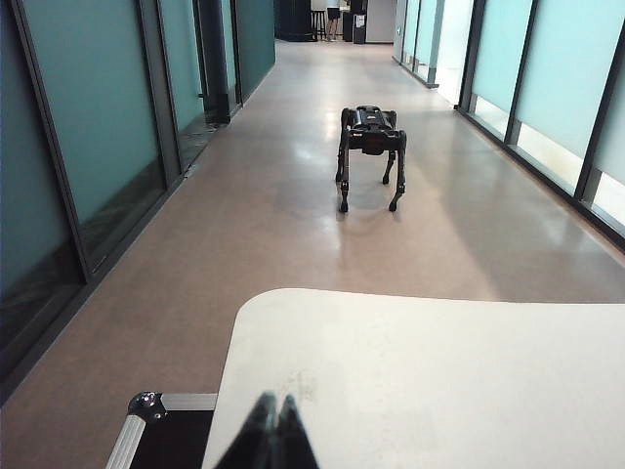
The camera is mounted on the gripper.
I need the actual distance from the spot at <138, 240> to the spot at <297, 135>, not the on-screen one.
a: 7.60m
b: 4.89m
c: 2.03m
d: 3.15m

c

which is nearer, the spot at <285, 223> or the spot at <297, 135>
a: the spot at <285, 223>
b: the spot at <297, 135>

a

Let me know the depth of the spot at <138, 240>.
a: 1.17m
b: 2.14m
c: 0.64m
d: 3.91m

b

